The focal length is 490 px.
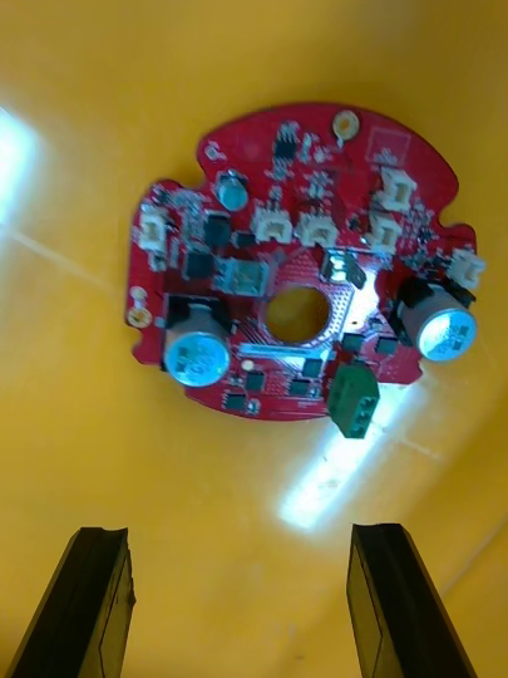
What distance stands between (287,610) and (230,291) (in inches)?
5.22

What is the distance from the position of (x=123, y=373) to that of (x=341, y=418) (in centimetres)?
6.4

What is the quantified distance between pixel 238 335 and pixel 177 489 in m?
0.059

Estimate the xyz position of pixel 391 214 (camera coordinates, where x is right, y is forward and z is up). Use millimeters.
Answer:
(34, 121, 31)

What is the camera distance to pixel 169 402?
148mm

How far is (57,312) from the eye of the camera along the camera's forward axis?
132 millimetres

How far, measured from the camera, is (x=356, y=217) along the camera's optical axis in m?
0.121

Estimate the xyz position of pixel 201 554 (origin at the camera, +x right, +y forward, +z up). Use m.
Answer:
(-0.018, 0.173, -0.074)

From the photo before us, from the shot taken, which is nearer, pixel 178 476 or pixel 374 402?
pixel 374 402

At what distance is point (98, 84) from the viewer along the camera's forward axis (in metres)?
0.112

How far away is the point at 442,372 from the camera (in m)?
0.159

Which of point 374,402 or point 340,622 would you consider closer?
point 374,402

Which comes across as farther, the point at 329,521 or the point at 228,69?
the point at 329,521

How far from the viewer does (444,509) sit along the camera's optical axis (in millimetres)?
182

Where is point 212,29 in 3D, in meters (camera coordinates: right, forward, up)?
(-0.010, 0.111, 0.073)

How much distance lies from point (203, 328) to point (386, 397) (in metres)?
0.072

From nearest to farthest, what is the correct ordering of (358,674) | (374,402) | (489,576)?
(374,402), (489,576), (358,674)

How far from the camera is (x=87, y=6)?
106mm

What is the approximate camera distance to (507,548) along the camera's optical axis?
0.613 ft

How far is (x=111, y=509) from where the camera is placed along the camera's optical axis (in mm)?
160

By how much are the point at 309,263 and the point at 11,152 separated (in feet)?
0.255

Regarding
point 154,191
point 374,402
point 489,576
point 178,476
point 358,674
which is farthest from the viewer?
point 358,674

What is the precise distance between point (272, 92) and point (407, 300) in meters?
0.063
